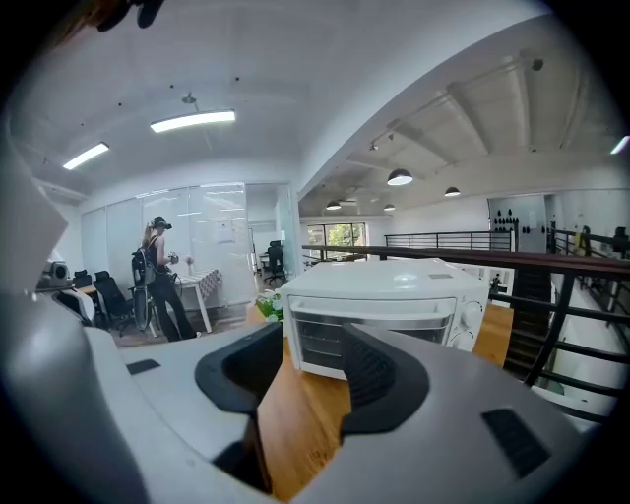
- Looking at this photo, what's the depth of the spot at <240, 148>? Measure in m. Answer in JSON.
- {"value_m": 2.60}
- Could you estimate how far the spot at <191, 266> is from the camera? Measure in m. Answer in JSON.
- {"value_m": 2.11}
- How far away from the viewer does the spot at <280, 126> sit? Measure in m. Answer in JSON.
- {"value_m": 2.47}
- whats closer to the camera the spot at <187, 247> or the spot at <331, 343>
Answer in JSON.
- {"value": "spot at <331, 343>"}
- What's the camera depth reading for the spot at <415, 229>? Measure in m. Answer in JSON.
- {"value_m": 5.68}
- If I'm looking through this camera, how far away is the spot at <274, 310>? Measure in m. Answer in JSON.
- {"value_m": 0.50}
